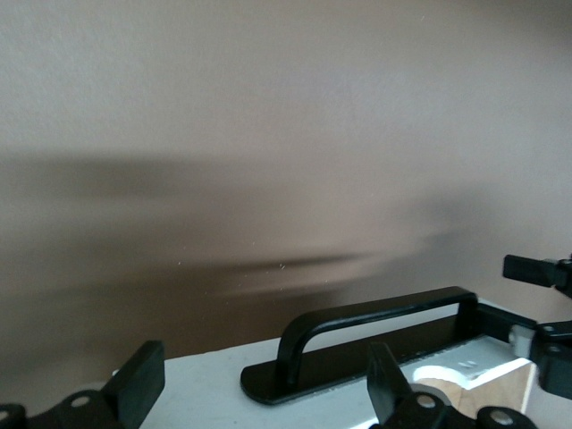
Exercise: find the lateral displacement from the fingertips to the handle at 376,316. Use centimeters.
Answer: right: 6.2
find the forward offset of the handle at 376,316 from the fingertips along the approach axis
Use centimeters.
Answer: 4.0
